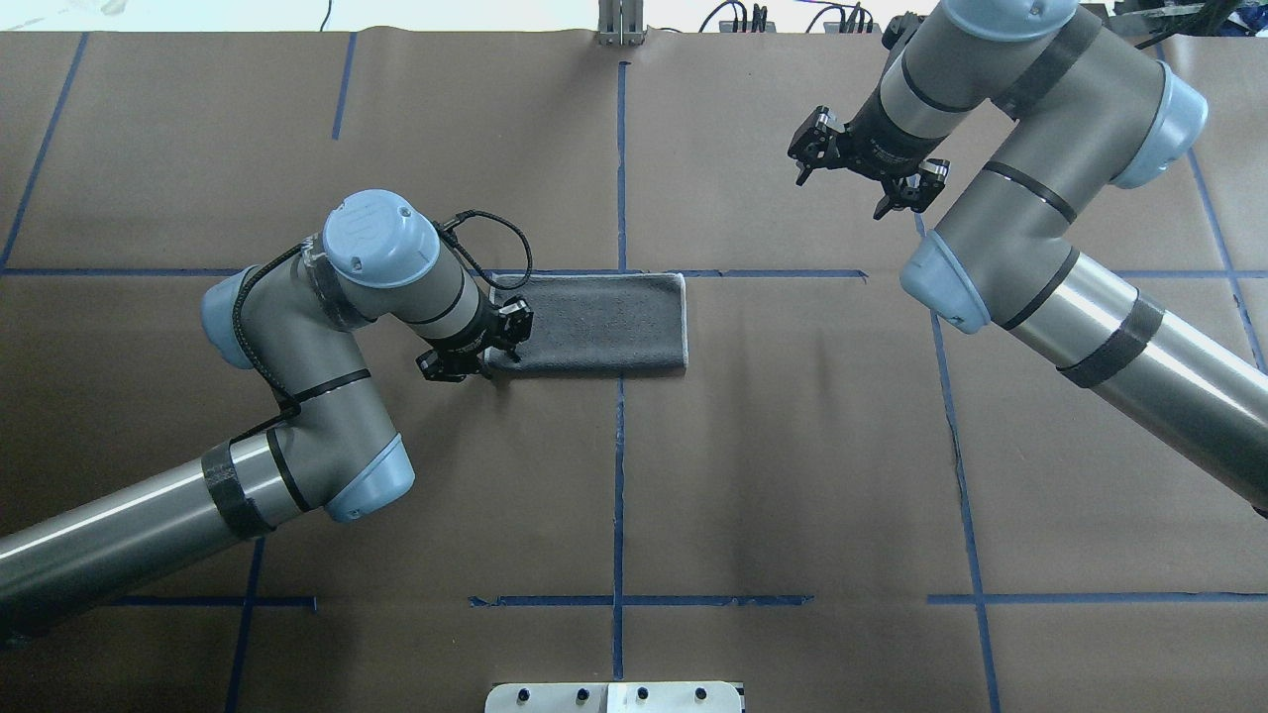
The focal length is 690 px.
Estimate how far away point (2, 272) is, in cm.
88.9
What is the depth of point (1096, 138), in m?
0.47
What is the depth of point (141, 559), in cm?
50.2
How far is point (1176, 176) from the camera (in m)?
0.96
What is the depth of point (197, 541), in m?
0.52
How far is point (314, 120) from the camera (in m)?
0.98
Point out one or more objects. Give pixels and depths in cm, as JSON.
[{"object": "aluminium frame post", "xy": [621, 22], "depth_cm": 99.1}]
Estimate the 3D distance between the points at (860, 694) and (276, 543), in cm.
65.4
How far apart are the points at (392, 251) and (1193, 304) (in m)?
0.97
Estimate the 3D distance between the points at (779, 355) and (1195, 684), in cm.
55.6
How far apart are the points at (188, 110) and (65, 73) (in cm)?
19.6
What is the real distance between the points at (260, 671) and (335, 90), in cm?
76.1
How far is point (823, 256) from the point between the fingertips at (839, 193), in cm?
15.5
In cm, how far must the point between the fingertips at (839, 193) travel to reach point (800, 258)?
15.6
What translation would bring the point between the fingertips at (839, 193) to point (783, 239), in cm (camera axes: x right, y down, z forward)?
-2.7, 2.2, 16.3
